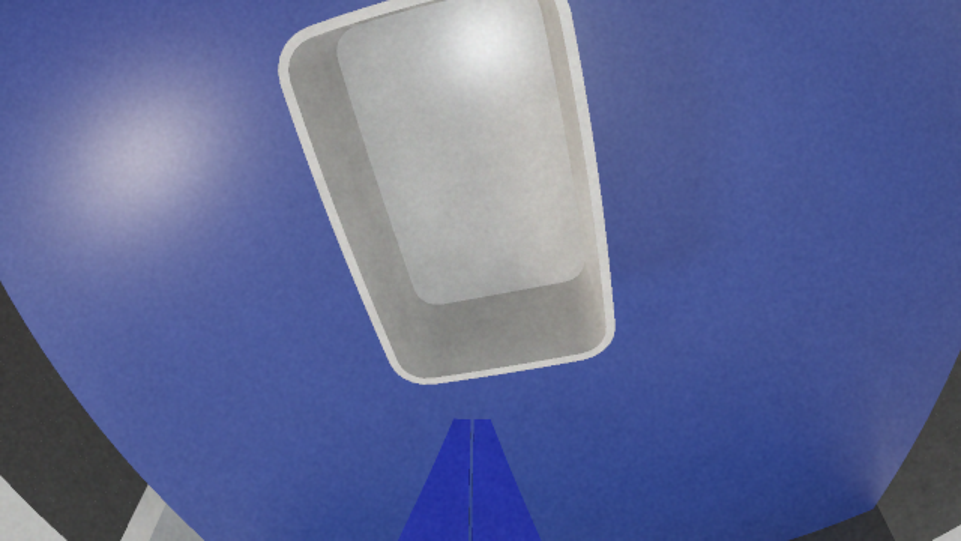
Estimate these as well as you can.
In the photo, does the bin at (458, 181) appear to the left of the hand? yes
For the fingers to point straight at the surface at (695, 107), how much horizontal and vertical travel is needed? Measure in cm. 13.8 cm to the right, then 3.8 cm up
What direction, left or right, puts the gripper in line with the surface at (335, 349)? left
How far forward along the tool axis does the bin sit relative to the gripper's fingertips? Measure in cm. 22.5 cm
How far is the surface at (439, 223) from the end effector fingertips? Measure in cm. 23.2 cm
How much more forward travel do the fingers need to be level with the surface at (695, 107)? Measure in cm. 22.3 cm
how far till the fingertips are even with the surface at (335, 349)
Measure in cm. 23.6 cm
